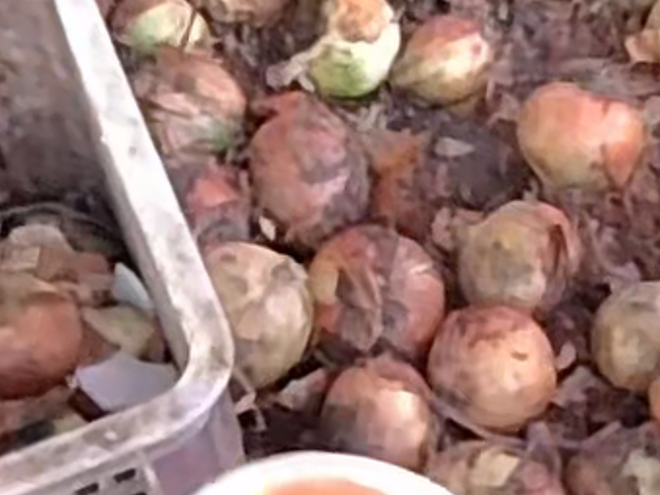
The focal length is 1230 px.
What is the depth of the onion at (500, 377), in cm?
75.1
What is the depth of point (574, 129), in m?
0.83
